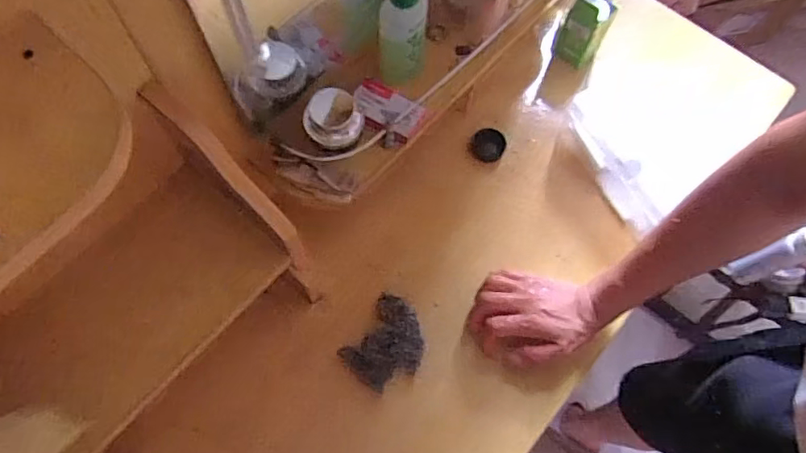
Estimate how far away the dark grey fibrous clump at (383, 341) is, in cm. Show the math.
Opposite edges: (415, 310), (359, 381)
Physical size ~ 8.9 cm
Apparent size = sqrt((415 - 359)**2 + (381 - 310)**2) = 90 px
Focal length ~ 580 px
Distance = focal length * physical size / apparent size = 580 * 8.9 / 90 = 57.4 cm
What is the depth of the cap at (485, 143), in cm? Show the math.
Opposite edges: (468, 145), (506, 145)
Physical size ~ 4.4 cm
Apparent size = 506 - 468 = 38 px
Distance = focal length * physical size / apparent size = 580 * 4.4 / 38 = 67.2 cm
